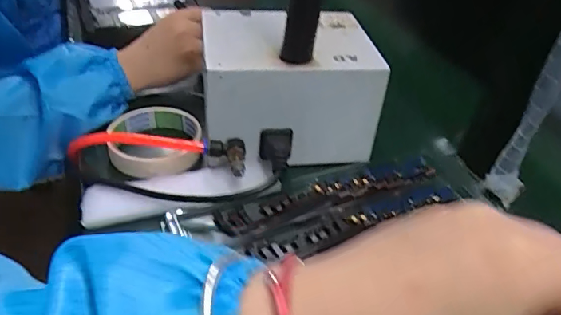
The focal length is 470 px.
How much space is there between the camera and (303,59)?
393 mm

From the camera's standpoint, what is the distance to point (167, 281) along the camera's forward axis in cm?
18.1

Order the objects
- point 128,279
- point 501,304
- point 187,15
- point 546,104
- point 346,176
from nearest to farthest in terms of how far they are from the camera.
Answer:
point 501,304 < point 128,279 < point 546,104 < point 346,176 < point 187,15

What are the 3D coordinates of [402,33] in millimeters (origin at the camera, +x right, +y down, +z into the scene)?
(340, -347, 1297)

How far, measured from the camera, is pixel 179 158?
414mm

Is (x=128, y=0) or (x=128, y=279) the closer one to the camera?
(x=128, y=279)

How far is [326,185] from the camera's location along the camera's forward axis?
42.0cm

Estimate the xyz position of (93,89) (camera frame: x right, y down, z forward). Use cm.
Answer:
(-18.8, -6.9, 47.3)

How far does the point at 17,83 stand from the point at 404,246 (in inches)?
17.60

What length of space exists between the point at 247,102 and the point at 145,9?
1.109 ft

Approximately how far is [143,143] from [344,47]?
19.8 cm

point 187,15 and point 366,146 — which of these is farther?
point 187,15

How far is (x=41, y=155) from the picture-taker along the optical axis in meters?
0.468

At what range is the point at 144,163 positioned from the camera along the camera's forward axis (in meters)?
0.408

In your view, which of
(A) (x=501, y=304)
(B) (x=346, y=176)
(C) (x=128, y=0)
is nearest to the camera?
(A) (x=501, y=304)

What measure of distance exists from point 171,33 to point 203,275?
0.385 meters

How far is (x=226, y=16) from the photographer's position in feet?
1.462

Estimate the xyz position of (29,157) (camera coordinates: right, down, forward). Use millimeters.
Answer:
(-249, 0, 465)

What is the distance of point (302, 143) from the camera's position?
0.432 meters

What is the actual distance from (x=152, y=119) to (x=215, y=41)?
123mm

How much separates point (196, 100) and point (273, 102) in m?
0.156

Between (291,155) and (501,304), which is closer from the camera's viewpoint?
(501,304)

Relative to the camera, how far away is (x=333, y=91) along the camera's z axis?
0.402m
